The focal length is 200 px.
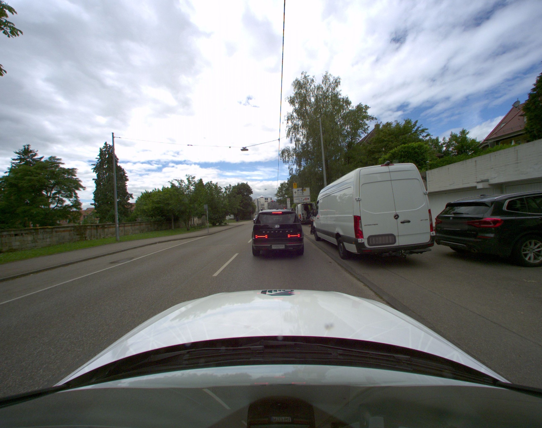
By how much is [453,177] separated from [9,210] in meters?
60.1

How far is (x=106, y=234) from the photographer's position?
1838cm

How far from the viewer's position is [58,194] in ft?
142

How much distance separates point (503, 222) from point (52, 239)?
22.2 metres

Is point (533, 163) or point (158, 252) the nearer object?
point (533, 163)

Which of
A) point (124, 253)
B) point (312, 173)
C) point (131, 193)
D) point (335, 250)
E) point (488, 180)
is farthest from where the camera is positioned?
point (131, 193)

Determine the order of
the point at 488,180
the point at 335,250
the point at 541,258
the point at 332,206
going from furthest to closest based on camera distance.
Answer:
the point at 488,180 > the point at 335,250 > the point at 332,206 > the point at 541,258

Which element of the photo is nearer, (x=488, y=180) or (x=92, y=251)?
(x=488, y=180)

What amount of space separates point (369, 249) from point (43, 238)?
63.1ft

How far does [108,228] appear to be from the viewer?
734 inches

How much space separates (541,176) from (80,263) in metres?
18.0

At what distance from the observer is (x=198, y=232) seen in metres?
21.8

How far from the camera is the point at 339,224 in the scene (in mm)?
6351

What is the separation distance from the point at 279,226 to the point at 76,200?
2177 inches

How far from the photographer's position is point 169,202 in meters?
25.2

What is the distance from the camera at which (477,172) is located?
30.4ft

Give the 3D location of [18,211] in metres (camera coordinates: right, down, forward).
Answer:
(-41.90, -0.21, 33.20)

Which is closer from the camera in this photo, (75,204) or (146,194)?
(146,194)

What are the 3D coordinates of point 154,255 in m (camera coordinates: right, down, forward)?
(-5.63, 1.95, 9.49)

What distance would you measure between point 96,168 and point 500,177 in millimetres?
61312

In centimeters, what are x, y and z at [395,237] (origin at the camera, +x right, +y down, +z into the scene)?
(300, 61, 503)

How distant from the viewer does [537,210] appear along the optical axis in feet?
15.3

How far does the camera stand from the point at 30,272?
7070mm
